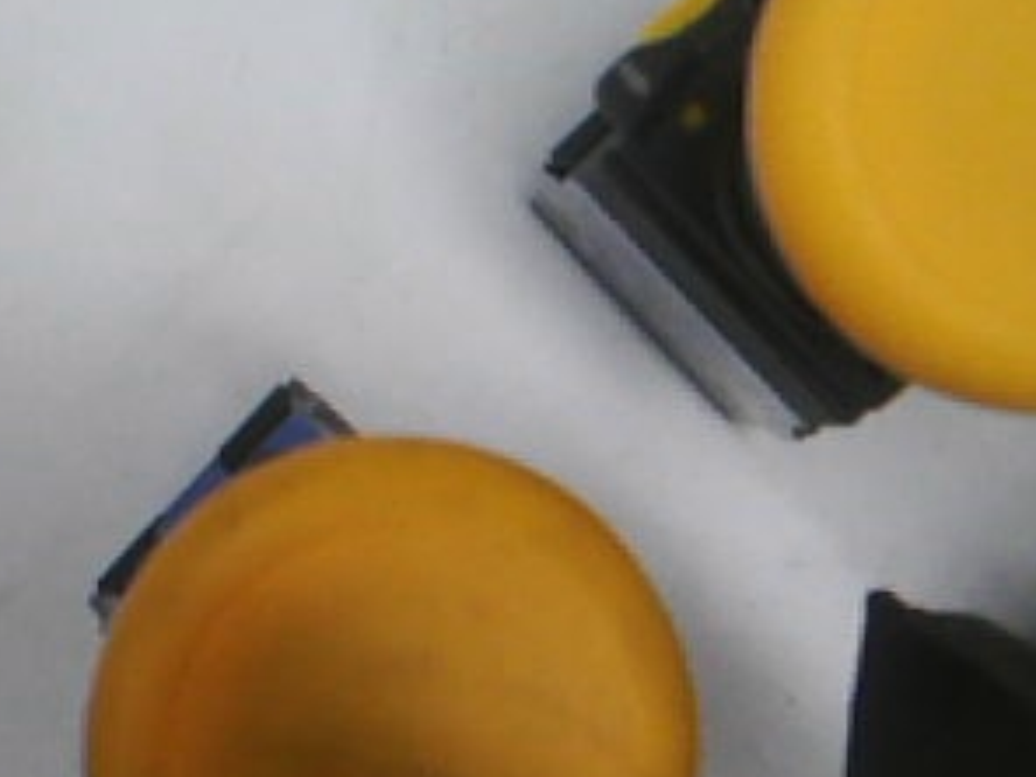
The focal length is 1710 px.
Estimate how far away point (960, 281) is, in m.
0.108
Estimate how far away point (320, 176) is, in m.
0.181
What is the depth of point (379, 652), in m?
0.104
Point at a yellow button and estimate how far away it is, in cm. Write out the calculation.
Pixel: (393, 705)
Edge pixels: (89, 754), (694, 754)
Size in pixels = 694 - 89 = 605 px
True size: about 3.7 cm
Depth = focal length * true size / size in pixels = 1710 * 3.7 / 605 = 10.5 cm
